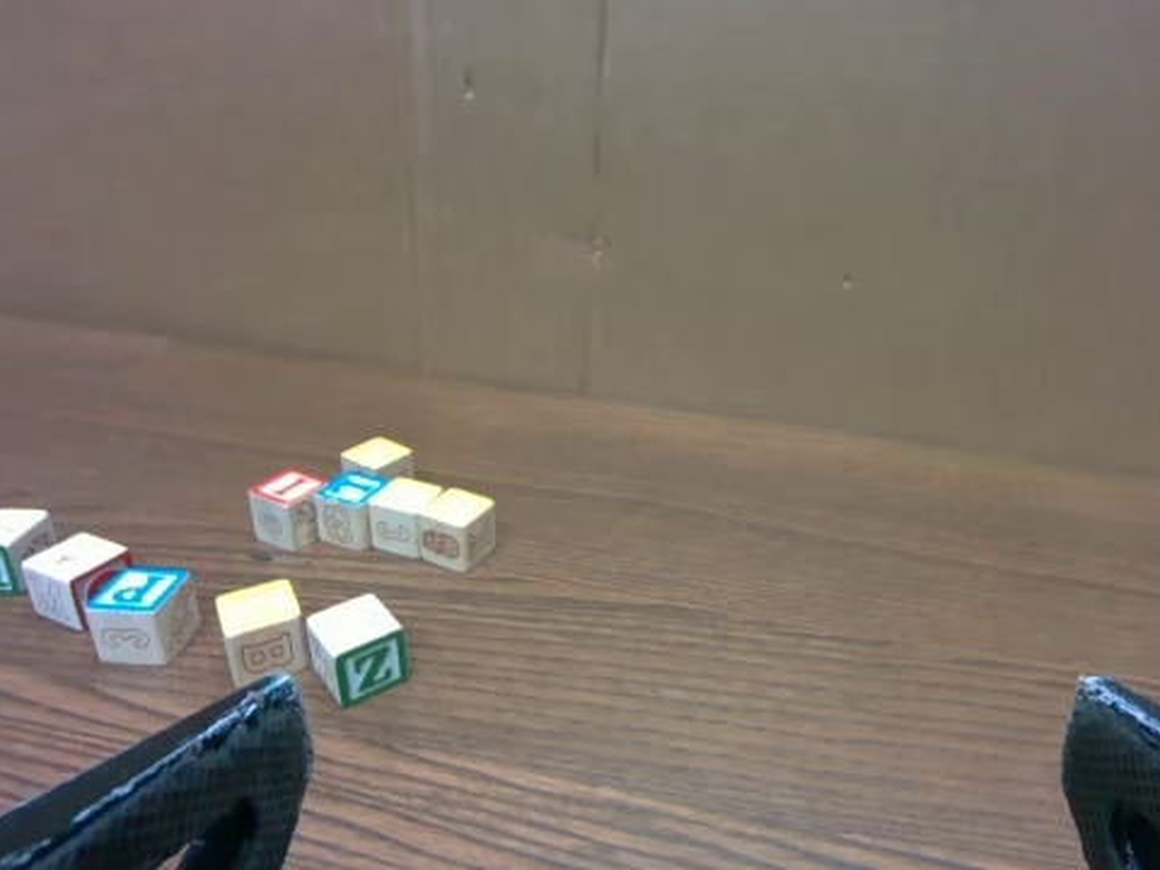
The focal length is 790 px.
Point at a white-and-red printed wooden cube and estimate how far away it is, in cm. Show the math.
Pixel: (283, 508)
Endpoints: (278, 545), (288, 469)
Apparent span = √((288 − 278)² + (545 − 469)²) = 77 px
Actual span ≈ 4.3 cm
Depth = focal length × actual span / apparent span = 790 × 4.3 / 77 = 44.1 cm
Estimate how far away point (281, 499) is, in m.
0.416
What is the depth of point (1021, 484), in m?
0.572
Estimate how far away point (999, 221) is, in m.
0.544
